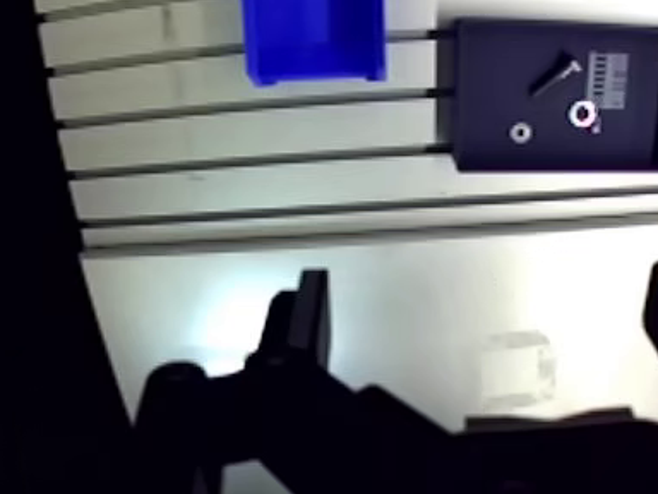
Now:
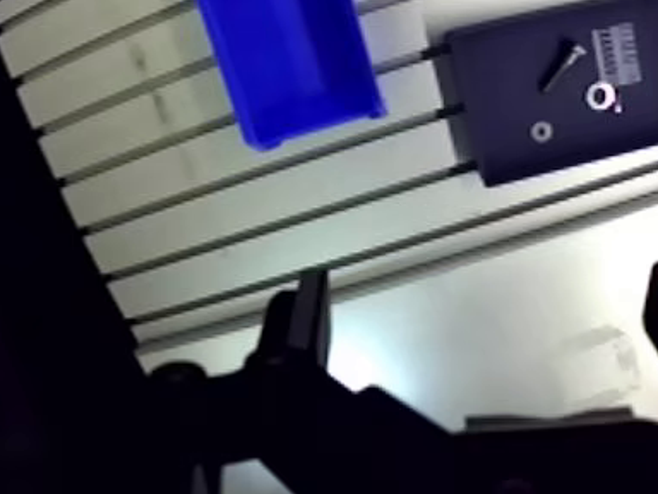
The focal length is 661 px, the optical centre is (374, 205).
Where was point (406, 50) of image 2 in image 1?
[415, 26]
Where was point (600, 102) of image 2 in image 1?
[581, 119]
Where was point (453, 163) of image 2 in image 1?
[431, 142]
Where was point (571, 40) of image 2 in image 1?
[570, 55]
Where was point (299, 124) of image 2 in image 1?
[298, 69]
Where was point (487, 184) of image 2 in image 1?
[458, 169]
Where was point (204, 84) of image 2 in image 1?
[215, 11]
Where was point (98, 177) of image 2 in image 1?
[88, 75]
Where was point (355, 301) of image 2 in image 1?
[305, 250]
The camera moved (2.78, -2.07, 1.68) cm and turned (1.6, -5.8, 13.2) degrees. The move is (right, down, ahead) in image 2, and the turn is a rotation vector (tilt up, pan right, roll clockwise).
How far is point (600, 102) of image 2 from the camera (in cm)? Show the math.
In image 1: (581, 119)
Lens distortion: too large to triangulate
Estimated depth ≈ 51.6 cm
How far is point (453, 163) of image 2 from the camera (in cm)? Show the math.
In image 1: (431, 142)
Lens distortion: small
With the camera's turn undone = (431, 142) rotated by (-1.6, 5.8, -13.2) degrees = (484, 141)
Shift in x = 484 − 453 = 31 px
Pixels from centre = 484 − 374 = 110 px
Depth = (focal length × move right − pixels from centre × move ahead) / shift = (661 × 2.78 − 110 × 1.68) / 31 = (1837.58 − 184.8) / 31 = 1652.78 / 31 = 53.3 cm
